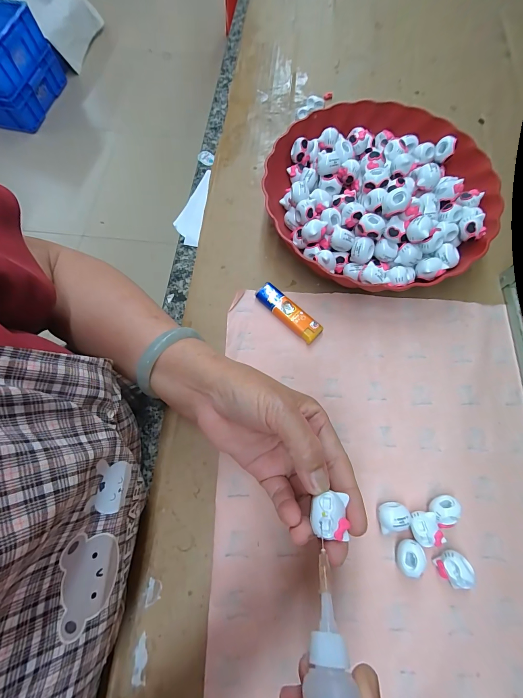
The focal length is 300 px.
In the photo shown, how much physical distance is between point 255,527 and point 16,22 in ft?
7.380

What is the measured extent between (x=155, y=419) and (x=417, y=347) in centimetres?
27.6

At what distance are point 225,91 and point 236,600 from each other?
2.044 ft

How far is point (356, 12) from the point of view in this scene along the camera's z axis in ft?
1.616

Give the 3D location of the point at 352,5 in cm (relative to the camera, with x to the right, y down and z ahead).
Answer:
(15.5, -58.1, 50.3)

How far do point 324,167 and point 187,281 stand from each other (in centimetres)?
19.4

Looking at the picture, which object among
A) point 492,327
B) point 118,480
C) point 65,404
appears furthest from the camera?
point 492,327

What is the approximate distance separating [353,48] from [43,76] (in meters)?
1.819

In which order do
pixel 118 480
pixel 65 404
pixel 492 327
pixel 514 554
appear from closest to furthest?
pixel 65 404, pixel 118 480, pixel 514 554, pixel 492 327

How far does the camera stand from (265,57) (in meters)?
0.457

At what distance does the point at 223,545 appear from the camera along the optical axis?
25.2cm

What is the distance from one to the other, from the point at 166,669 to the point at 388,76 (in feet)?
2.403

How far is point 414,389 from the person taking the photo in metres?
0.293

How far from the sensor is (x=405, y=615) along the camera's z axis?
23.7cm

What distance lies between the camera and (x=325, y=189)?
1.077ft

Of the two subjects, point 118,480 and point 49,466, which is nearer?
point 49,466

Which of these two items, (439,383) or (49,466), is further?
(439,383)

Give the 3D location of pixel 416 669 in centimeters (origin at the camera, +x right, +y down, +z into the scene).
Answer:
(11.8, 24.4, 22.6)

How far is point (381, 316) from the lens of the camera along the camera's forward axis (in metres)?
0.317

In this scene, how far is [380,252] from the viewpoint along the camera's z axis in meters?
0.304

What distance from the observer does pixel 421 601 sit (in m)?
0.240

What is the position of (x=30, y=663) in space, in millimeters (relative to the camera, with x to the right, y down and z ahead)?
(-115, 156, 147)

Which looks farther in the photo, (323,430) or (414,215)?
(414,215)
